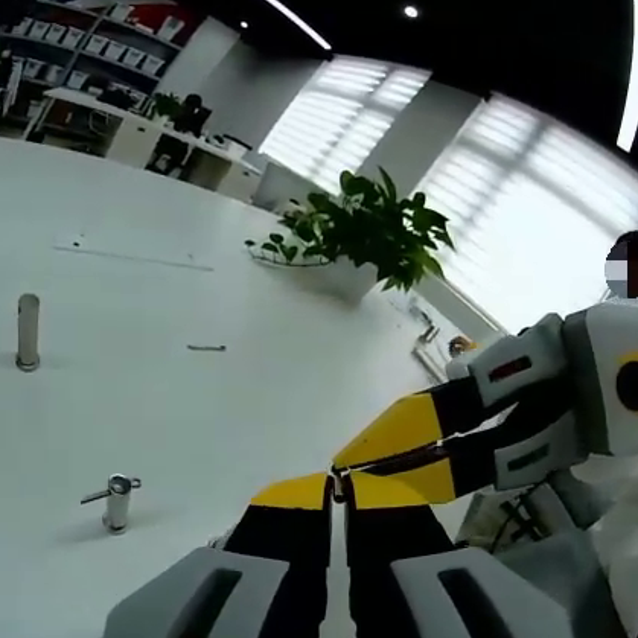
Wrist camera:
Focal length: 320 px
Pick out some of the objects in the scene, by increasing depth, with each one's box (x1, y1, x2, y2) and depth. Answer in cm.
1. green potted plant: [245, 169, 454, 301], 78.8 cm
2. white desk: [23, 88, 259, 190], 190.7 cm
3. green potted plant: [149, 93, 183, 119], 217.8 cm
4. white window blind: [259, 56, 429, 193], 309.0 cm

